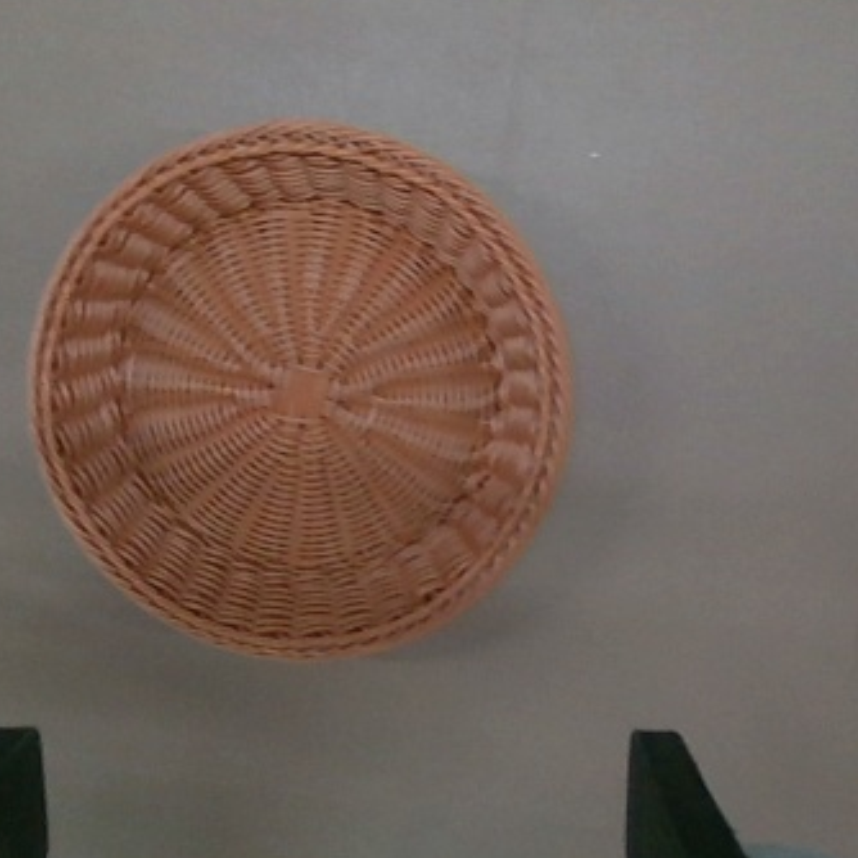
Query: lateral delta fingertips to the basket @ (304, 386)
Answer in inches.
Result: left 2.0 inches
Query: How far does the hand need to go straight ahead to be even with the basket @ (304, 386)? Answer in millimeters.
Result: around 422 millimeters
